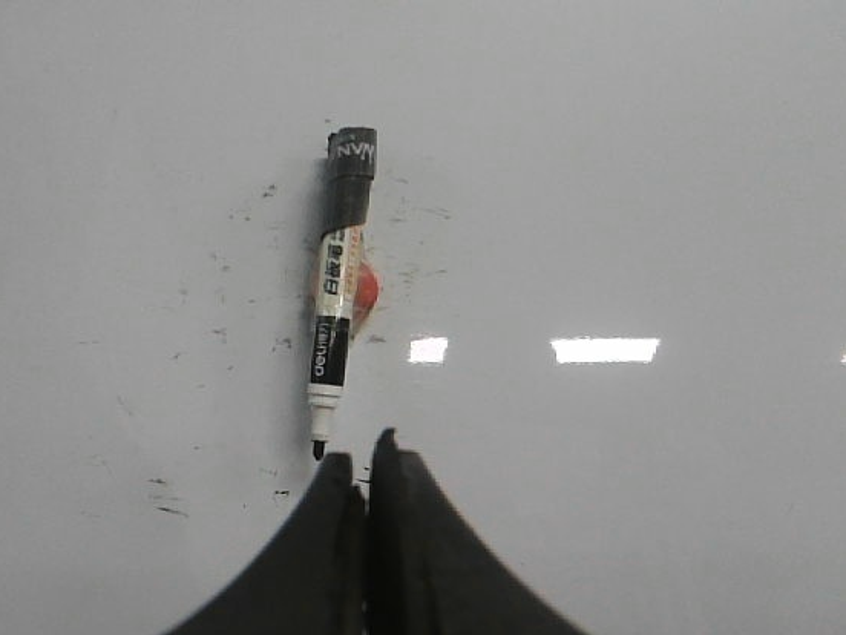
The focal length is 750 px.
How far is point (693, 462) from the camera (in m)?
0.330
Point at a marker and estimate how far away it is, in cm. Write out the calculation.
Pixel: (351, 146)
Endpoints: (314, 291), (354, 294)
Span in pixels = sqrt((354 - 314)**2 + (294 - 291)**2) = 40 px
True span ~ 1.6 cm
Depth = focal length * true span / span in pixels = 750 * 1.6 / 40 = 30.0 cm
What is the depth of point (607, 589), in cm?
32.6
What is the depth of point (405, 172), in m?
0.336
